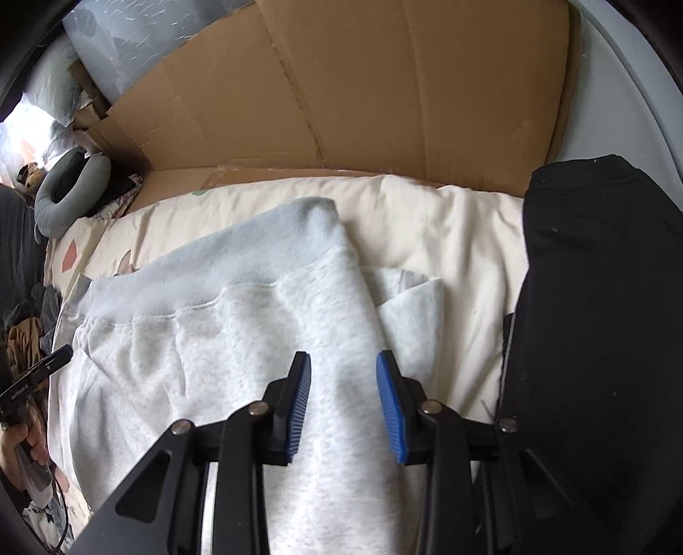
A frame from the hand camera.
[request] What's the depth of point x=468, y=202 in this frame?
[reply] 18.8 cm
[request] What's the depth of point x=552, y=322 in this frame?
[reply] 10.8 cm
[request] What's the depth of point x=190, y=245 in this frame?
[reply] 21.9 cm
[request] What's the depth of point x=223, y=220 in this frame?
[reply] 25.8 cm
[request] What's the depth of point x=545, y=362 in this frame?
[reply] 10.4 cm
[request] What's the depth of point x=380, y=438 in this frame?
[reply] 12.3 cm
